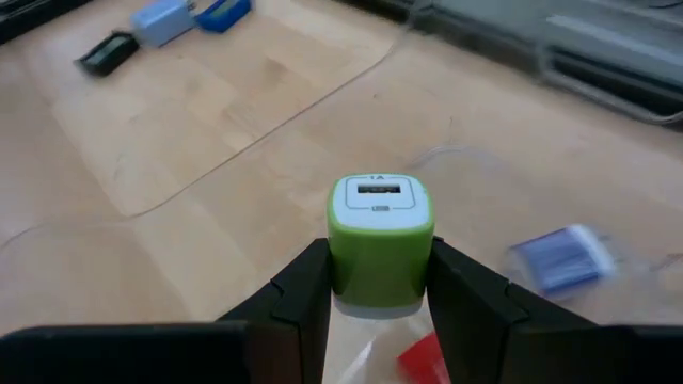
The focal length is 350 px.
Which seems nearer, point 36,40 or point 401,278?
point 401,278

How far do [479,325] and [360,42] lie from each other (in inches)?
12.20

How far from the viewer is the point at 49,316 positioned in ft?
0.692

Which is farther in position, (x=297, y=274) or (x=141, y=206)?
(x=141, y=206)

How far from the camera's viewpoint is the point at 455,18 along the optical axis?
308 millimetres

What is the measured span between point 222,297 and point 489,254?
15.7 cm

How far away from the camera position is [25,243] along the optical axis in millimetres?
245

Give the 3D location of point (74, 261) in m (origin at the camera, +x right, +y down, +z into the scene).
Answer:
(-0.182, 0.047, 0.231)

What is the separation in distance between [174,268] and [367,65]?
0.224 m

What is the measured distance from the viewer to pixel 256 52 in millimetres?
341

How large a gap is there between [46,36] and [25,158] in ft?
0.743

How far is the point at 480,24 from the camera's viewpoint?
296 mm

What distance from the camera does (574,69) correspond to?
257 mm

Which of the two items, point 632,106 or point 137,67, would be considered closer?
point 632,106

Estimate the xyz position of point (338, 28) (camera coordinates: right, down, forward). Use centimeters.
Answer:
(-0.4, -16.6, 34.5)

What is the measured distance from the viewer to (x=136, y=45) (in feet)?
1.226

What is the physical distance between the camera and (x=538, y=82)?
0.876 ft
